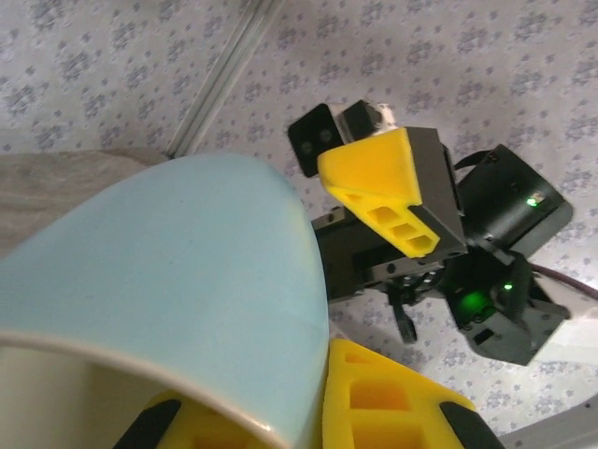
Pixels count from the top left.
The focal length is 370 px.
[INFO] Distance (the spot at (168,24), the spot at (120,241)) (inches): 26
[INFO] depth reading for the spot at (72,146) (inches): 25
[INFO] depth reading for the spot at (117,82) (inches): 24
[INFO] the spot at (127,170) camera depth (inches): 28
[INFO] distance between the spot at (72,146) and the spot at (421,166) (inches): 27
[INFO] the spot at (127,170) to the spot at (522,50) dist (inches): 29
[INFO] the spot at (421,166) distance to camera (inches): 6
[INFO] the spot at (522,50) depth (from camera) (inches): 24
